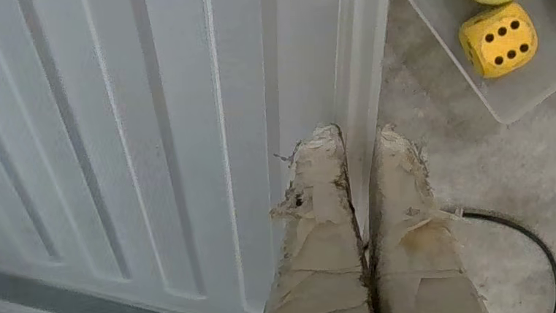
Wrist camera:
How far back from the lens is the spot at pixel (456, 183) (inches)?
The spot at pixel (456, 183) sits about 18.3 in away.
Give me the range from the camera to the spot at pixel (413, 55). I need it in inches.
It's about 16.9 in away.
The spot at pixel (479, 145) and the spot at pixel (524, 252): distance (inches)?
Close to 5.3 in.
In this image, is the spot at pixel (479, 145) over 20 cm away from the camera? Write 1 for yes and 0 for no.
1
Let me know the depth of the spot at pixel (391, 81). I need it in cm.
About 44.1 cm.
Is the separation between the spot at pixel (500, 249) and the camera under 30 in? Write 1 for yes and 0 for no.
1
